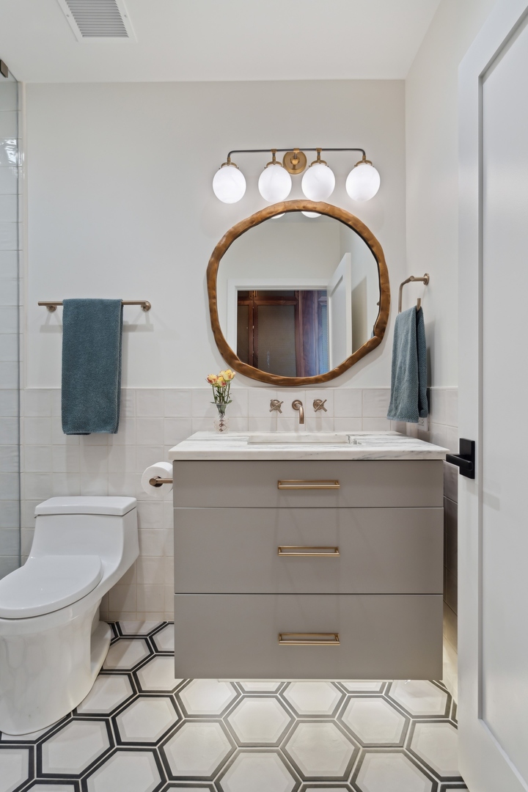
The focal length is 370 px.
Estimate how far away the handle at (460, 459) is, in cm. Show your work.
Edges: (464, 438), (464, 476)
True size ~ 10.0 cm
Size in the image = 476 - 438 = 38 px
Distance from the camera = focal length * true size / size in the image = 370 * 10.0 / 38 = 97.4 cm
